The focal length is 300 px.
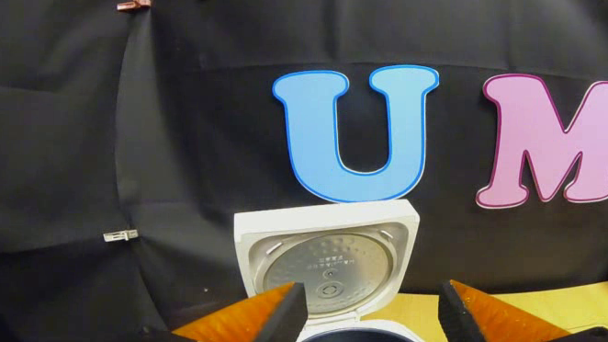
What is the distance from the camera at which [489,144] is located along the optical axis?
0.480 meters

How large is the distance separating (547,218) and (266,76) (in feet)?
2.387

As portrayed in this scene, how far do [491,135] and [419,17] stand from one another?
0.304 meters

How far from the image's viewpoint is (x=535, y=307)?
49.8cm

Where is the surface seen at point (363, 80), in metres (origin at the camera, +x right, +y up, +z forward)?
(0.111, 0.202, 0.544)

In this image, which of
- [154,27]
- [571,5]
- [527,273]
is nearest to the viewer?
[571,5]

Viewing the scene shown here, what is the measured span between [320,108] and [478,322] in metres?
0.547

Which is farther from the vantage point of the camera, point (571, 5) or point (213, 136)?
point (213, 136)

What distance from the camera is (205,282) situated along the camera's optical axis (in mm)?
822

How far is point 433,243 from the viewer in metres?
0.591

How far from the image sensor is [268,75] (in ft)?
2.037

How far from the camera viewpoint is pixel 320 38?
55.6 centimetres

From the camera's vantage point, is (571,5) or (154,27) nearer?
(571,5)

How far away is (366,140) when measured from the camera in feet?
1.882

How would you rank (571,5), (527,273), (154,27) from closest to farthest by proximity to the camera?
(571,5), (527,273), (154,27)

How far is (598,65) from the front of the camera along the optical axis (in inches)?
12.96

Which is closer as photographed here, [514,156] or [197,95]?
[514,156]

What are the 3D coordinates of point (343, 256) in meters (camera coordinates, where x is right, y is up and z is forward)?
(0.051, -0.135, 0.388)

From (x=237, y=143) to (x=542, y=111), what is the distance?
67.8 centimetres

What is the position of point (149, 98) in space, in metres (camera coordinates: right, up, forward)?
(-0.462, 0.220, 0.749)

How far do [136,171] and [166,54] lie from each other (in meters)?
0.374

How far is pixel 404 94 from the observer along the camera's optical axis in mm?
517

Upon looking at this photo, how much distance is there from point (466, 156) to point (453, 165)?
0.033 m
